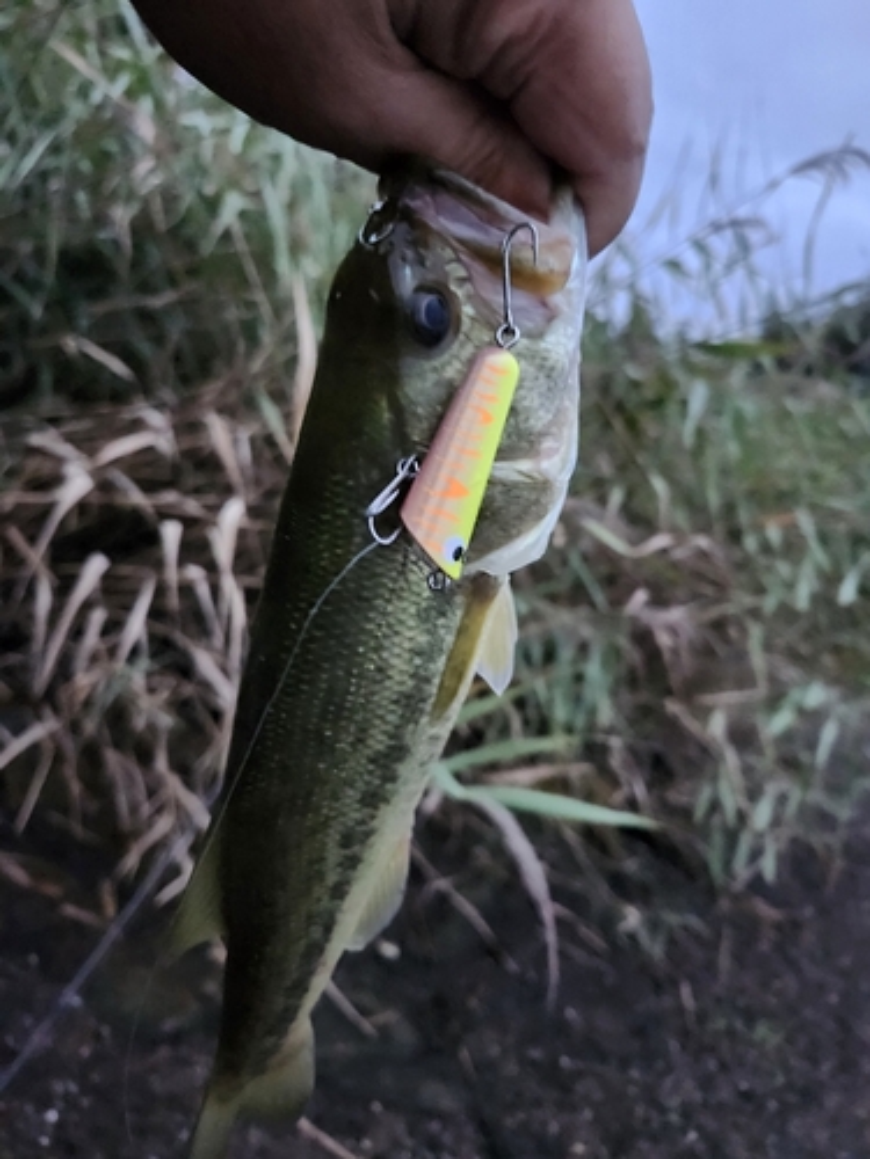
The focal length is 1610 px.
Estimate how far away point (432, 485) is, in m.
0.35
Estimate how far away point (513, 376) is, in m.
0.35
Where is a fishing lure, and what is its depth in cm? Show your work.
Position in the image: (465, 446)
Endpoints: (437, 585), (530, 223)
Span in pixels = √((530 − 437)² + (585 − 223)²) = 374 px
Real span ≈ 8.1 cm
Depth = focal length × real span ÷ span in pixels = 1610 × 8.1 ÷ 374 = 34.9 cm
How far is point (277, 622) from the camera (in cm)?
37.2
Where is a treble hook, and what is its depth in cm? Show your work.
Position in the image: (509, 323)
Endpoints: (502, 348), (523, 221)
Span in pixels = √((523 − 502)² + (348 − 221)²) = 129 px
Real span ≈ 2.9 cm
Depth = focal length × real span ÷ span in pixels = 1610 × 2.9 ÷ 129 = 36.2 cm
